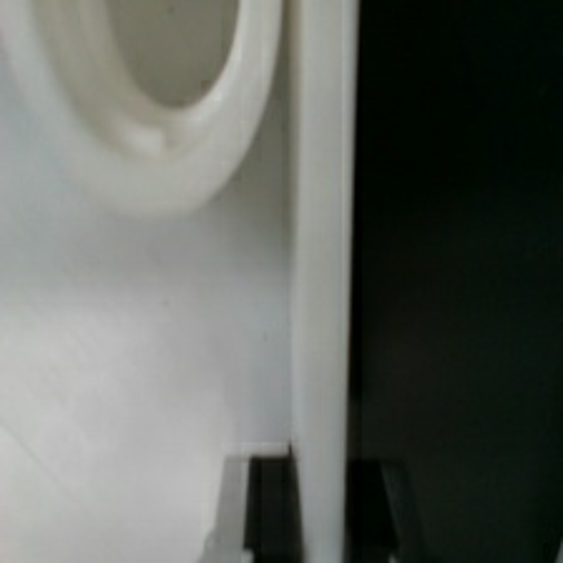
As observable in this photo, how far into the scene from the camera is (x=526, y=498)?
11.3cm

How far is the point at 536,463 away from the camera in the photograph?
11.1cm

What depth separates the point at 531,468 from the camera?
0.364 ft

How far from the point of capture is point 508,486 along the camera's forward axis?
11.2 cm
